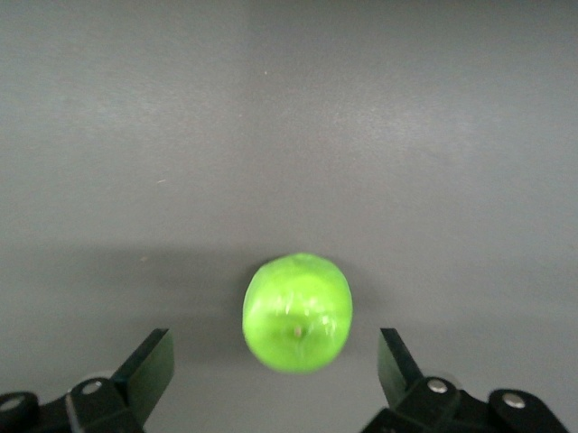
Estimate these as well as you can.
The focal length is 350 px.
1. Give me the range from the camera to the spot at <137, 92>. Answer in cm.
25.8 centimeters
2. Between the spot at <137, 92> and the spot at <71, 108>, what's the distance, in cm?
5.2 centimeters
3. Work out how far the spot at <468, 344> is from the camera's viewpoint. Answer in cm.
27.4 centimeters
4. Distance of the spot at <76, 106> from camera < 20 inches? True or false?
true
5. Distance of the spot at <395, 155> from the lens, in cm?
26.1 centimeters
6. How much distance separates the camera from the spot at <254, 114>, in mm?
259 millimeters
